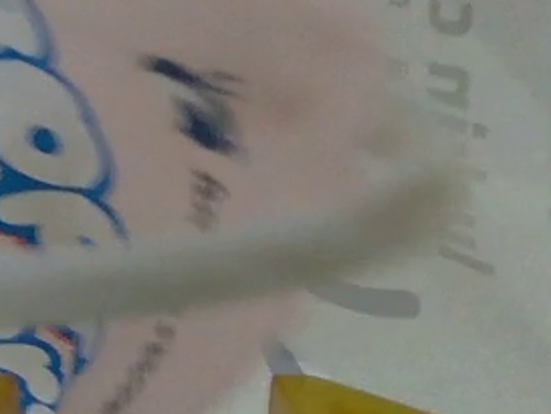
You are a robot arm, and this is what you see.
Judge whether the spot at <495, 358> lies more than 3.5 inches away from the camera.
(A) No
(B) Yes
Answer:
B
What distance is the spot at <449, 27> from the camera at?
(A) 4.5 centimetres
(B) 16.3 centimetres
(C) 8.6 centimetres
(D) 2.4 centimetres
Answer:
B
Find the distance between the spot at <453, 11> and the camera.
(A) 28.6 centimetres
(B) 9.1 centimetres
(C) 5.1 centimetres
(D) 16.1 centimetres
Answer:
D
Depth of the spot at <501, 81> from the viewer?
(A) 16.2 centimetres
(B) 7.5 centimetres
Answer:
A
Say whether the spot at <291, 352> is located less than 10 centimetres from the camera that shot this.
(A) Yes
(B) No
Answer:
B
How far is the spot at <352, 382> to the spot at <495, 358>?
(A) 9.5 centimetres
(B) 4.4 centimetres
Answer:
B
